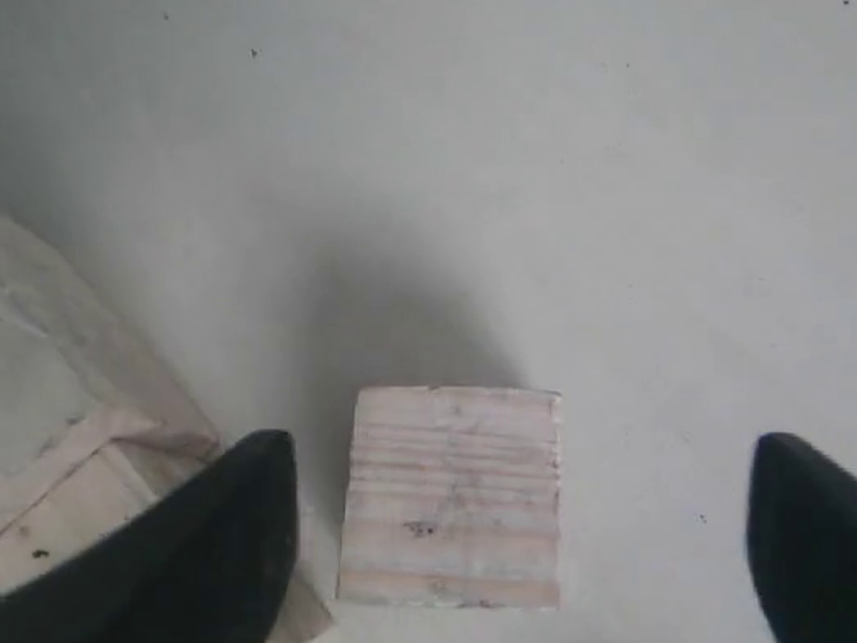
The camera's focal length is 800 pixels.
gripper advance needed to reach the small wooden cube seen at [452, 503]:
5.4 centimetres.
sideways move to the small wooden cube seen at [452, 503]:
1.5 centimetres to the left.
EE-frame vertical error the small wooden cube seen at [452, 503]:
4.4 centimetres down.
